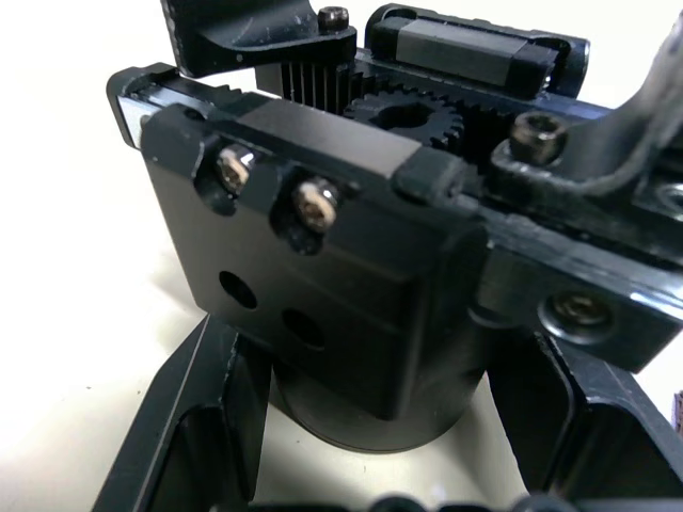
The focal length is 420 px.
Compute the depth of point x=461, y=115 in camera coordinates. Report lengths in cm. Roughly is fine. 6
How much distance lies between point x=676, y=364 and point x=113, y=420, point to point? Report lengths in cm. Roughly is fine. 13
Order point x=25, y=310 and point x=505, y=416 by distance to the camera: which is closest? point x=505, y=416
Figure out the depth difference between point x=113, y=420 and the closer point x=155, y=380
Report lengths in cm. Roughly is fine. 3
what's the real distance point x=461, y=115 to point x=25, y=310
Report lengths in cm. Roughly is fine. 11
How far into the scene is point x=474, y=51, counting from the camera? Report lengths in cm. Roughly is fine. 6
